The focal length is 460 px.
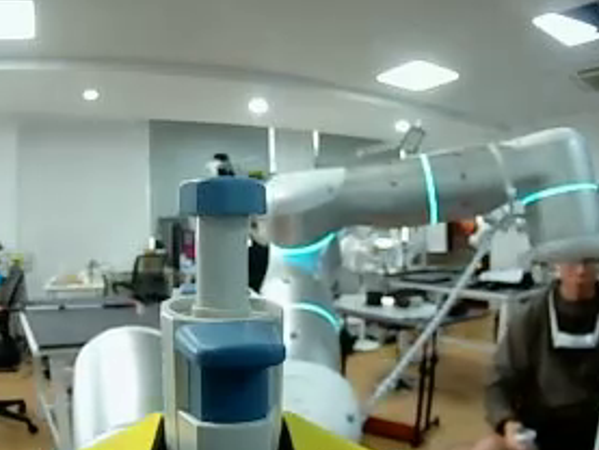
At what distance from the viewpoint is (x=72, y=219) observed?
185.02 inches

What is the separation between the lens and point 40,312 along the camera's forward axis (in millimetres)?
2087

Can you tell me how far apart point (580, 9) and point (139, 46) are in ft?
11.15

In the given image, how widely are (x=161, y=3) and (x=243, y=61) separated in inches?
50.54

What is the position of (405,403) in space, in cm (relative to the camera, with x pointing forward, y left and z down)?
(300.9, -78.0, 123.0)

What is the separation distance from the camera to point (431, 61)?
12.902 feet

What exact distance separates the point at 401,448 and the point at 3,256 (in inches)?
136.70

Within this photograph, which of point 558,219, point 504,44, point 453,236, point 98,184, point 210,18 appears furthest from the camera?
point 453,236

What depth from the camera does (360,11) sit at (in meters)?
2.98

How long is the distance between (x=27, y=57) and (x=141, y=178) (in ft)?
7.63

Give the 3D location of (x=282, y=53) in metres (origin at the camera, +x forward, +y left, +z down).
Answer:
(3.741, 0.109, -1.467)

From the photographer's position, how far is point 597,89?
417.6cm

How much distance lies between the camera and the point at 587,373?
117.2 centimetres

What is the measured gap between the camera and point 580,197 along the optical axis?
1.820 feet

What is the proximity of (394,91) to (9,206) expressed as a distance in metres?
4.51

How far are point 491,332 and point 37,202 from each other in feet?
17.27

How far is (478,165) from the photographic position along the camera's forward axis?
0.61m

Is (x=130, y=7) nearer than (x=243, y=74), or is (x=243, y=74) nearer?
(x=130, y=7)

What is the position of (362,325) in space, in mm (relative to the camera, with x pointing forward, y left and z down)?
(4798, -686, 1058)

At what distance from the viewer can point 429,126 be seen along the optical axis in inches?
232.15

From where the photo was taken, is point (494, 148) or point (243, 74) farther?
point (243, 74)

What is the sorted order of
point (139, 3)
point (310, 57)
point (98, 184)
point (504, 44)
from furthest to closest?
point (98, 184) > point (310, 57) > point (504, 44) > point (139, 3)
